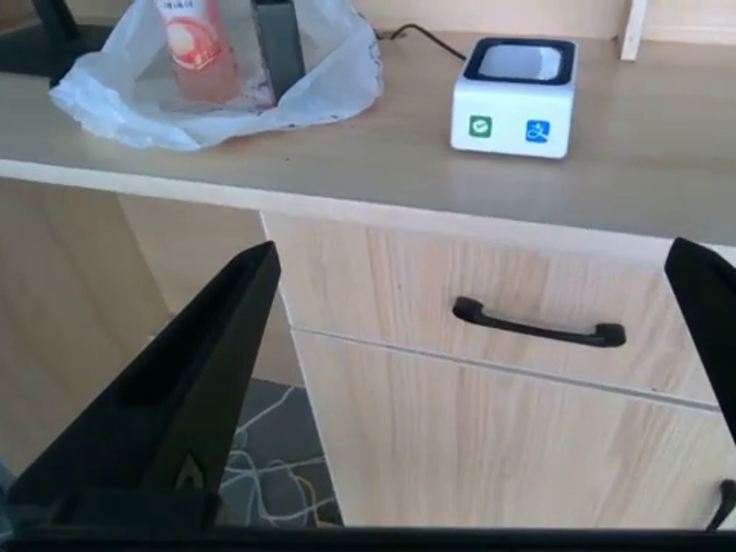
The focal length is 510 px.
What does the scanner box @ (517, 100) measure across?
0.092 m.
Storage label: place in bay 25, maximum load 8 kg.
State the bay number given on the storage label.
The label says bay 25.
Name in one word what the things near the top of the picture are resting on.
Counter
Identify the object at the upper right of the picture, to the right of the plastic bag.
A white payment code scanner
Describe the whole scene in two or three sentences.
A light wood counter holds a white scanner-like device with green and blue payment icons, and a clear plastic bag containing a pink bottle and a dark grey item. Below the counter are pale wood fronts with black handles, and loose cables lie on the floor to the left. Two black gripper fingers reach in from the sides.
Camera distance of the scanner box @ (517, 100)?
0.389 m.
